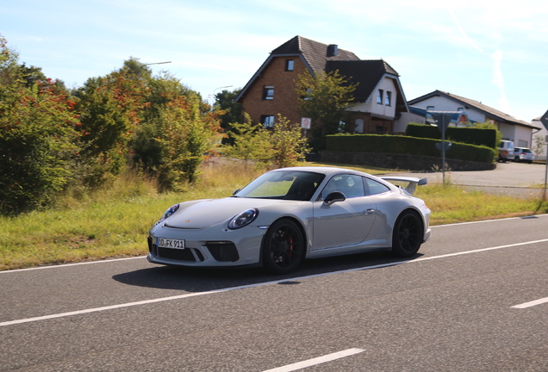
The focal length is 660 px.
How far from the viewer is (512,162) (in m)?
58.8

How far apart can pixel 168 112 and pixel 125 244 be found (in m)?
10.5

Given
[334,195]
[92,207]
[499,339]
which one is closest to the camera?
[499,339]

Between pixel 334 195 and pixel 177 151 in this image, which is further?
pixel 177 151

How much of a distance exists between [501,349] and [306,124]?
27849mm

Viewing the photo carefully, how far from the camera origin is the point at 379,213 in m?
9.05

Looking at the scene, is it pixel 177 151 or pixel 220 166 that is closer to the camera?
pixel 177 151

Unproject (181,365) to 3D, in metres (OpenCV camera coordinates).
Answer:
(-0.62, 1.21, 4.42)

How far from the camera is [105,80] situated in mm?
22656

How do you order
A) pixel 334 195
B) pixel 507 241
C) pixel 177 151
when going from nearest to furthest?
pixel 334 195 < pixel 507 241 < pixel 177 151

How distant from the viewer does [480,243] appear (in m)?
11.3

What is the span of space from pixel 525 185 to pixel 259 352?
2850 cm

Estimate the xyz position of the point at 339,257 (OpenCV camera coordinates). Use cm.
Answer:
(95, 104, 949)

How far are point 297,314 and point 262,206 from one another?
2149 millimetres

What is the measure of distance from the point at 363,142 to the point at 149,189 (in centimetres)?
2798

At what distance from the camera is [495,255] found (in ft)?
32.3

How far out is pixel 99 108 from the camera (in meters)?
17.5

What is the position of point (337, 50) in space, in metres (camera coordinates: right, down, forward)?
(5.45, -11.68, 56.50)

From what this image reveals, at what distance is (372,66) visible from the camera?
53344mm

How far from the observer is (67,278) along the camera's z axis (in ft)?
25.1

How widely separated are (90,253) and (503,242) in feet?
22.7

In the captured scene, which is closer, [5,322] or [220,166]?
[5,322]

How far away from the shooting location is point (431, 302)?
21.4 feet
